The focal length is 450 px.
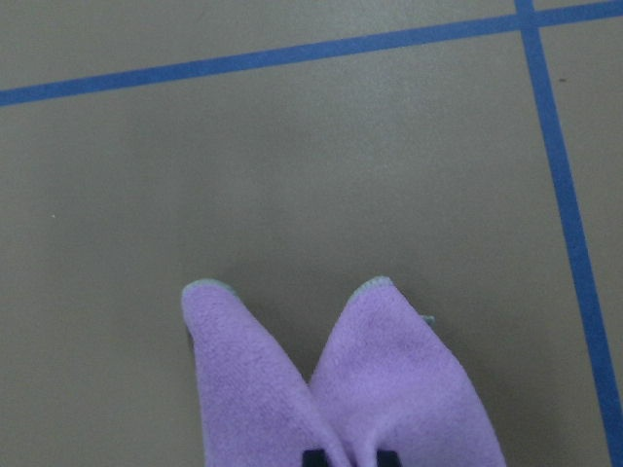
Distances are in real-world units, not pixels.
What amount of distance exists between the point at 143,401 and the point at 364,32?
235mm

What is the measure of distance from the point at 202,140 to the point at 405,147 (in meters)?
0.113

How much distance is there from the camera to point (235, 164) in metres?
0.251

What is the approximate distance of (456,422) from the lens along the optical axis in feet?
0.569

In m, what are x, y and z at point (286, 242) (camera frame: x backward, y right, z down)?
(-0.241, -0.014, 0.006)

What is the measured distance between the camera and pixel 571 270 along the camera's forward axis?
228 mm

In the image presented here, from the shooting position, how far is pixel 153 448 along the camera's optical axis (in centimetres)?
22.8

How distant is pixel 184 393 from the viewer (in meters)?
0.232

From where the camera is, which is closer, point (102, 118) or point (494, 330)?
point (494, 330)

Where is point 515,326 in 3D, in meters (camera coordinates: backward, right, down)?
(-0.225, 0.101, 0.047)

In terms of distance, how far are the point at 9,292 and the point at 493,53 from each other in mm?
299

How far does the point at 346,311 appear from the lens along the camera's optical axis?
0.215 m

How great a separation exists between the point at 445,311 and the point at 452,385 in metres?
0.053

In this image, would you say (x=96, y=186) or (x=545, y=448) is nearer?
(x=545, y=448)

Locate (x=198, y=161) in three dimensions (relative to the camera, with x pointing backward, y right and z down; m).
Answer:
(-0.252, -0.064, -0.039)

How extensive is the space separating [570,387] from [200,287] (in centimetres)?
18.6

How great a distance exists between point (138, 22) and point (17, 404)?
0.739 feet

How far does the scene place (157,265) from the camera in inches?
9.61

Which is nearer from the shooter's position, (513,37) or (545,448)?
(545,448)

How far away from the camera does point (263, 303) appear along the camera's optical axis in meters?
0.237

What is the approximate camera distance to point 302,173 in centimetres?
24.7
